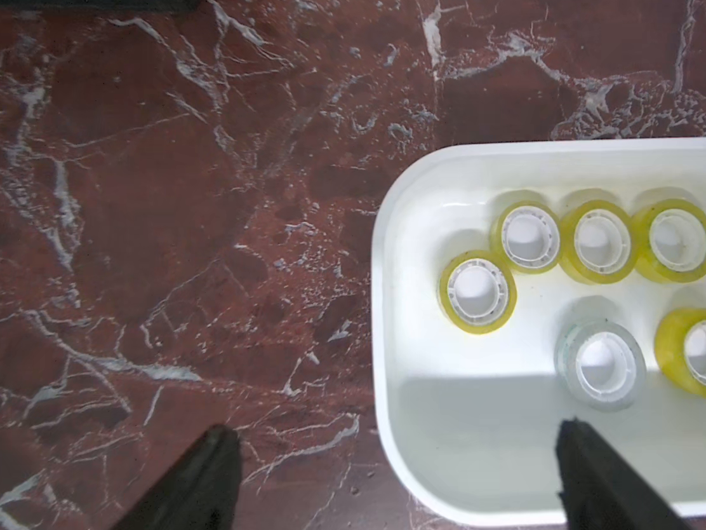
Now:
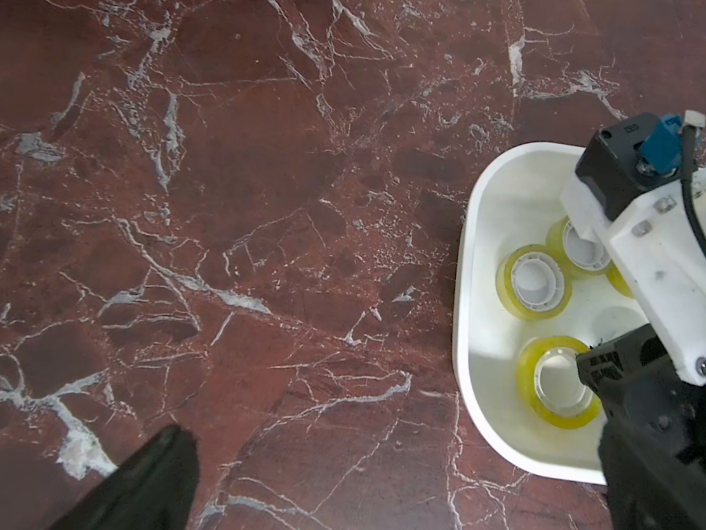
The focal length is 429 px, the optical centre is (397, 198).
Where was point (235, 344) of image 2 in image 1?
[169, 419]
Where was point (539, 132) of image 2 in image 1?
[468, 117]
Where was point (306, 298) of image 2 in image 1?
[235, 356]
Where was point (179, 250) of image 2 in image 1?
[95, 332]
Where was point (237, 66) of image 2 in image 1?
[123, 114]
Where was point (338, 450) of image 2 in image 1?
[292, 507]
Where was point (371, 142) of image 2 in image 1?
[282, 169]
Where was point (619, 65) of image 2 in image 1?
[554, 15]
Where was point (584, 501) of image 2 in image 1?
hidden
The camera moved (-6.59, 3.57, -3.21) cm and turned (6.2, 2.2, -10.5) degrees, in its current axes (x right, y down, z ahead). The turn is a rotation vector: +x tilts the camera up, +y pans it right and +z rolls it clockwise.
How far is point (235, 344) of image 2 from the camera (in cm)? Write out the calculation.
Same point in image 1: (169, 419)
Lens distortion: small, but non-square pixels can throw off triangulation
Depth by eye ≈ 26.6 cm
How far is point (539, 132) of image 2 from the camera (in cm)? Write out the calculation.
Same point in image 1: (468, 117)
Lens distortion: small
Corrected for the turn = (468, 117) rotated by (-6.2, -2.2, 10.5) degrees = (460, 177)
Disparity in x = 460 - 539 = -79 px
Pixels from centre = 460 - 397 = 63 px
Depth = (focal length × move right - pixels from centre × move ahead) / disparity = (429 × (-6.59) - 63 × (-3.21)) / (-79) = (-2827.11 - (-202.23)) / (-79) = -2624.88 / (-79) = 33.2 cm
